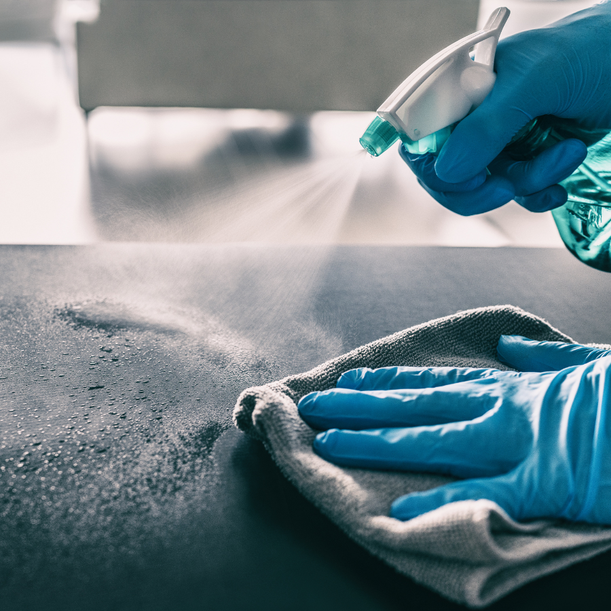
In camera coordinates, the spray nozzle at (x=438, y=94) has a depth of 44.1 cm.
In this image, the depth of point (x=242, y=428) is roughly 40.5 cm.
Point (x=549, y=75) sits 46.1 cm from the camera.
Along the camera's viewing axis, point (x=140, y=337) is 49.1 cm out.
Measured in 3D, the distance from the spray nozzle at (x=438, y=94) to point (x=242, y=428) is 19.5 cm.
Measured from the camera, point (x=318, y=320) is 52.3 cm away.
